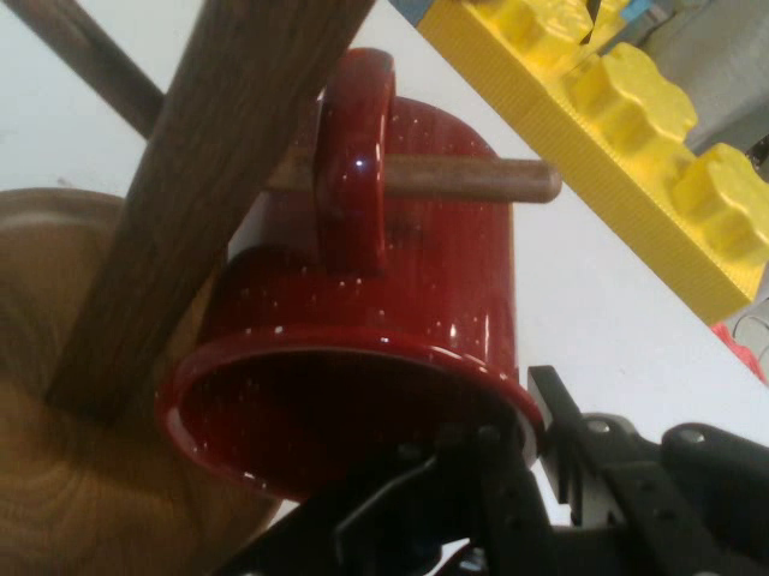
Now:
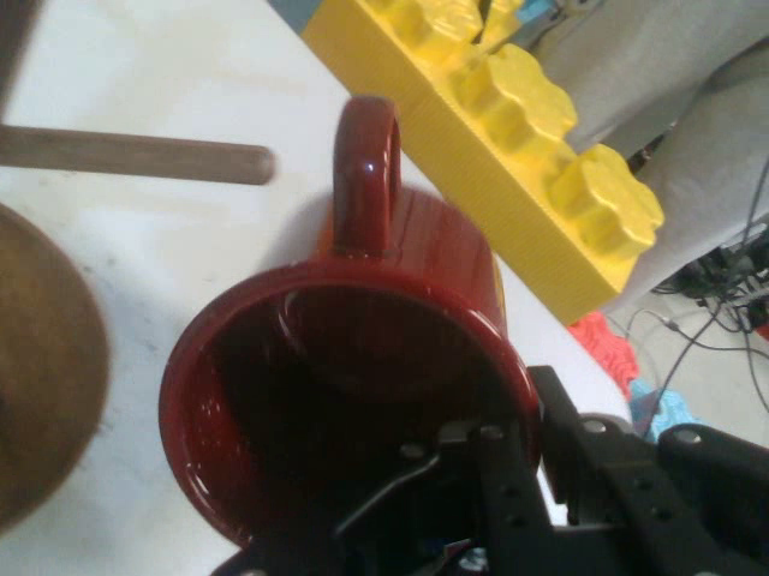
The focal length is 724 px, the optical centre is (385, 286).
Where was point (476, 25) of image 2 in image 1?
[587, 25]
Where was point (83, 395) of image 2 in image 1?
hidden
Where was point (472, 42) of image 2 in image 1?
[581, 43]
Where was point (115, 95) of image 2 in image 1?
hidden
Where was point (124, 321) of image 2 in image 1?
hidden
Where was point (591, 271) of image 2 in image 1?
[720, 278]
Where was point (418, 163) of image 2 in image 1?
hidden
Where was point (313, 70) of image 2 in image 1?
[451, 76]
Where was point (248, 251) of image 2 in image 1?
hidden
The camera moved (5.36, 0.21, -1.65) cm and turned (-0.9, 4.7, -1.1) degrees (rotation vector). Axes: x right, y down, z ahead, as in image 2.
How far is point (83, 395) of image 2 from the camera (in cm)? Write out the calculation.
Match in image 1: hidden, so can't triangulate
Depth by eye ≈ 26.5 cm
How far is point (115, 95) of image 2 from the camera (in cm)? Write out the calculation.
Match in image 1: hidden, so can't triangulate
Depth by eye ≈ 36.7 cm
